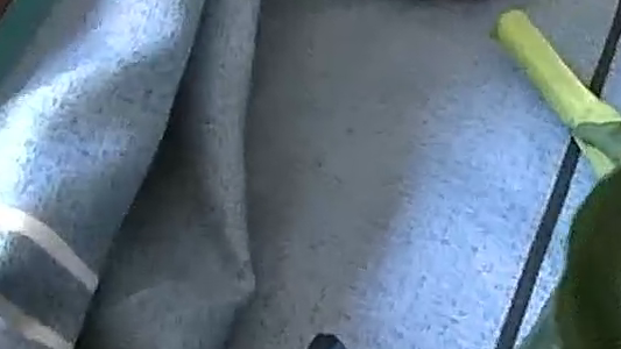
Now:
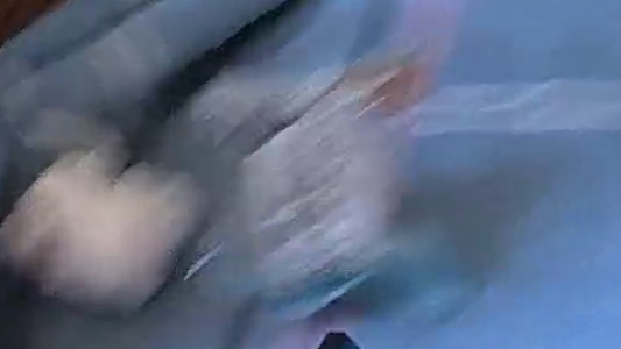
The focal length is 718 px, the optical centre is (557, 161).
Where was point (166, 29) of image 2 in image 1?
out of view
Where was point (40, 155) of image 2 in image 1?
out of view
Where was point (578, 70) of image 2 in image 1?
out of view
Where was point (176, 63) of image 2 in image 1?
out of view
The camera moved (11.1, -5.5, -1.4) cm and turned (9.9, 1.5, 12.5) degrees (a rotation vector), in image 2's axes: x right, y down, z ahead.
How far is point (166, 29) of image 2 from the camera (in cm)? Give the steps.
Match in image 1: out of view, so can't triangulate
Depth by eye ≈ 27.8 cm
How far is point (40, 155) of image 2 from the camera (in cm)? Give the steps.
Match in image 1: out of view, so can't triangulate
Depth by eye ≈ 22.1 cm
